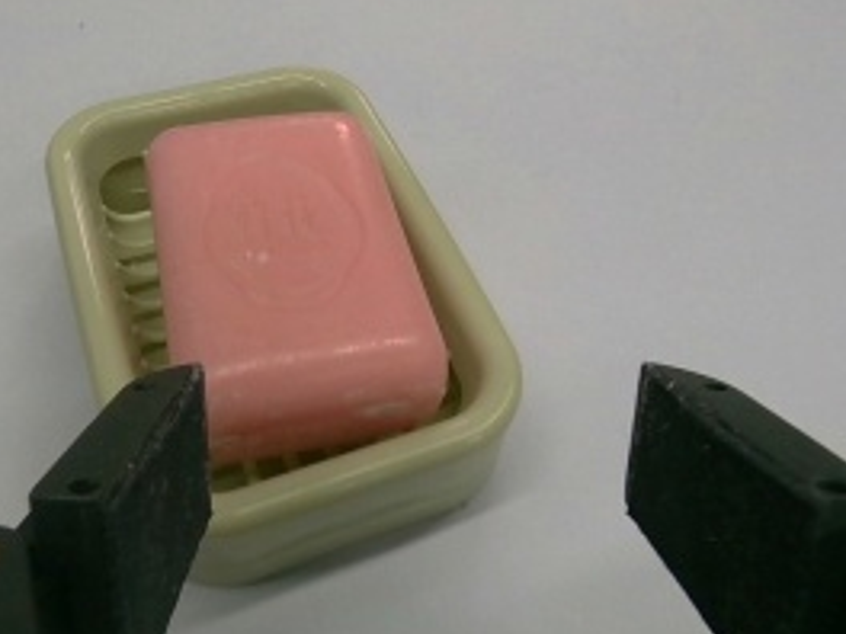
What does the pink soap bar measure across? 5.1 centimetres.
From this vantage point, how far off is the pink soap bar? 13.4 centimetres.
